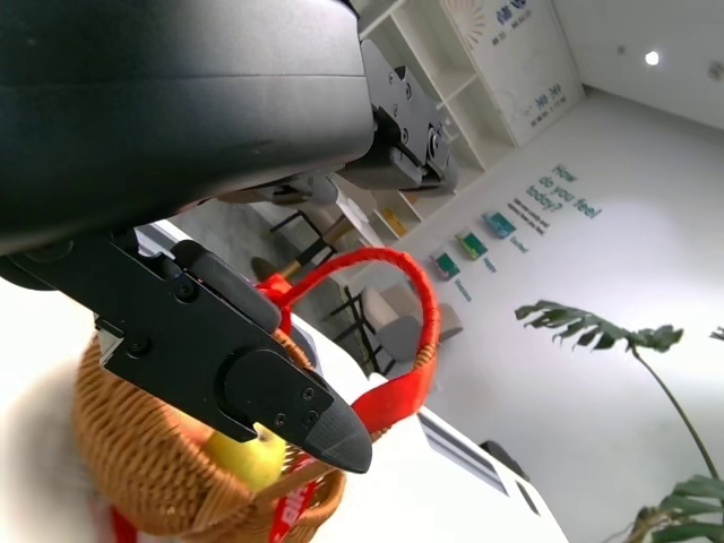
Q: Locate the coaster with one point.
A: coaster not visible
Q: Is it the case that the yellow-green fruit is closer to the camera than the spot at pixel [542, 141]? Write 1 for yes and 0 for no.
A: 1
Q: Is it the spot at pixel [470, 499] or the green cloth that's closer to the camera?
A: no green cloth in this image
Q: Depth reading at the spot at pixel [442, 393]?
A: 3.092 m
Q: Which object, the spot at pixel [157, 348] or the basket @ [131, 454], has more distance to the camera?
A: the basket @ [131, 454]
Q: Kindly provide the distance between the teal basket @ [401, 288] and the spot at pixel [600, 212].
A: not in frame
